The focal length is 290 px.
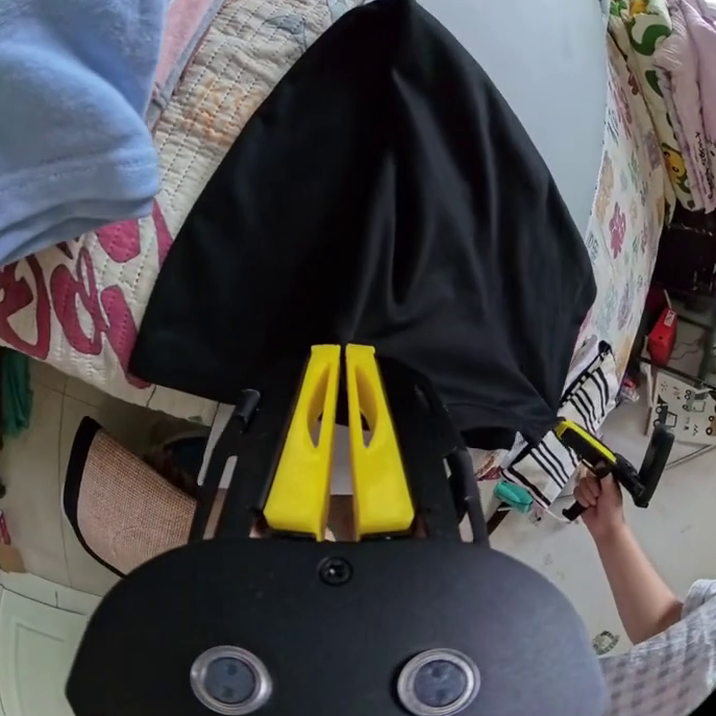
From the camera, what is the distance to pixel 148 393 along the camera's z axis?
24.2 centimetres

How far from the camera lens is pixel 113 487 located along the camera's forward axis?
1.564ft

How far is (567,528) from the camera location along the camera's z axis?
69.62 inches

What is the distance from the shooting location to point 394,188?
0.239m

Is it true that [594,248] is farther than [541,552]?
No

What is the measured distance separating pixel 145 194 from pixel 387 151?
8.42 inches

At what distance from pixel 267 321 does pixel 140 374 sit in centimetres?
12.5

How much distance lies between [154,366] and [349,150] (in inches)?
10.23

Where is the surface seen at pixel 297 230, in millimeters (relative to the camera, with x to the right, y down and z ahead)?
(-53, -112, 239)

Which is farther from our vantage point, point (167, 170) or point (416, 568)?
point (167, 170)

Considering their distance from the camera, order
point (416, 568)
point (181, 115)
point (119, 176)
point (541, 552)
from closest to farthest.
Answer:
point (416, 568), point (119, 176), point (181, 115), point (541, 552)

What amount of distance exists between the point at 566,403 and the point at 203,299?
0.798m

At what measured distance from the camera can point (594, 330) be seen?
683 millimetres

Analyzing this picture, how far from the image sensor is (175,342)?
0.719 ft

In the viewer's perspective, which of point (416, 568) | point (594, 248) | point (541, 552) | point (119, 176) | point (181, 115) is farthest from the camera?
point (541, 552)

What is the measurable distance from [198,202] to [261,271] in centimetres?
8.1

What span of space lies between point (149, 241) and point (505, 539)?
3048 mm

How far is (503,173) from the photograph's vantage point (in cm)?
29.5

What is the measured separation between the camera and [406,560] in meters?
0.050

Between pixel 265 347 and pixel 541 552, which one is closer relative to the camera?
pixel 265 347

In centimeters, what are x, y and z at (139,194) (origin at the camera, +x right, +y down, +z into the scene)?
(-9.6, -7.1, 9.3)

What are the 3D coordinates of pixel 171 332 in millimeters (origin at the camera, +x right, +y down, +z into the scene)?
(-158, -20, 216)

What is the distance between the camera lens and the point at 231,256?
22.2 centimetres
